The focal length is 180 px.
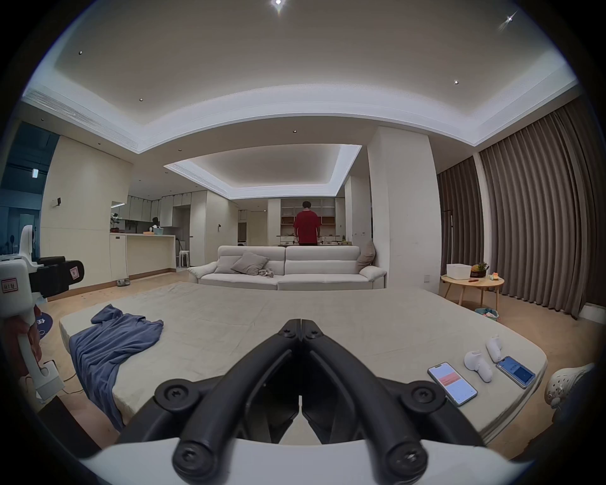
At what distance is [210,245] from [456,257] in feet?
20.796

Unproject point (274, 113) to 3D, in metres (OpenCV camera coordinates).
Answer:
(-0.360, -1.631, 1.869)

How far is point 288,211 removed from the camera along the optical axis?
6211 millimetres

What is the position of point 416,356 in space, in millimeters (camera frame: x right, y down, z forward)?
(350, 350, 407)

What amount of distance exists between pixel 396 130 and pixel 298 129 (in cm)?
135.1

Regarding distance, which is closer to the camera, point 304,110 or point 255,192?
point 304,110

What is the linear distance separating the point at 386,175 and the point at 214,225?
5038 mm

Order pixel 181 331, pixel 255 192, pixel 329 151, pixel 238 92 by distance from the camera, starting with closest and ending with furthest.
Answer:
pixel 181 331
pixel 238 92
pixel 329 151
pixel 255 192

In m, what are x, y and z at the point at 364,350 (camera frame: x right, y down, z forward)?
(0.197, 0.349, 0.491)

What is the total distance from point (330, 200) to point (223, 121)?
4.720 meters

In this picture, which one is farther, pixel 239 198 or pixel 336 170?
pixel 239 198

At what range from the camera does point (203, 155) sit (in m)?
2.604

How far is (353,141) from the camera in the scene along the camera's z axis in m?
2.408

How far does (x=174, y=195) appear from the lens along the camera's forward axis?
4.676 metres

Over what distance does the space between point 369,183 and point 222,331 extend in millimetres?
4133

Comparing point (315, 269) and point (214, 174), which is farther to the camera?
point (214, 174)

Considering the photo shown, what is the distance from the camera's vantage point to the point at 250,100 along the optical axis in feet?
6.067

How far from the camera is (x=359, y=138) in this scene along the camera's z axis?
7.594 ft

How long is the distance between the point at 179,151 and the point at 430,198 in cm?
386.6

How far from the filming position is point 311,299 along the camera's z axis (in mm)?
1059

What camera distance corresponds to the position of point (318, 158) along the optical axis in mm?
3713

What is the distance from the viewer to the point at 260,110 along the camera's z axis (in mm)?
1876

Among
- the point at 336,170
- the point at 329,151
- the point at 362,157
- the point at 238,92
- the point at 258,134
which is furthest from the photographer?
the point at 336,170
